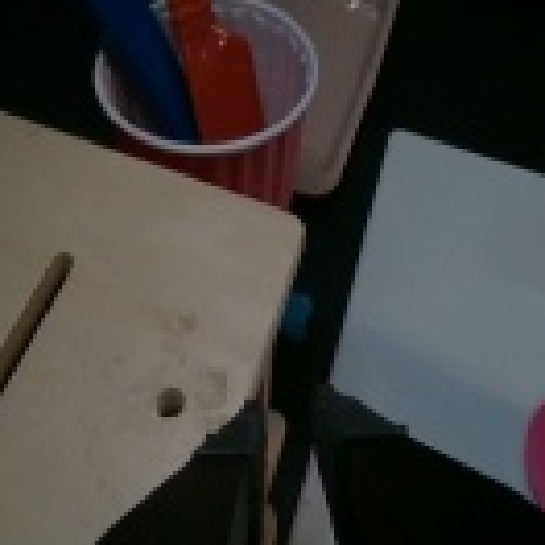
Q: How much more distant than the red cup located at column 266, row 175 is the spot at column 332, row 319? A rough figure will do.
A: ~82 mm
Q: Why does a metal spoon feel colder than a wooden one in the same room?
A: Metal conducts heat away from your hand faster than wood does, so it feels colder even at the same temperature.
Q: What depth does the camera see the spot at column 485, row 26 at? A rough figure will do.
A: ~512 mm
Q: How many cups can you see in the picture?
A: There is one cup in view.
Q: Let me know whether the spot at column 274, row 187 is farther from the camera than 650 mm. Reply YES or NO.
A: NO
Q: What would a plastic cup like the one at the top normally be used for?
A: A cup like that is normally used for drinking beverages.
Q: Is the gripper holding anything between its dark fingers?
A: No, the gripper's fingers look open, with nothing held between them.
Q: Tell me the distance from the camera to the spot at column 456, row 344. A rough figure will do.
A: ~343 mm
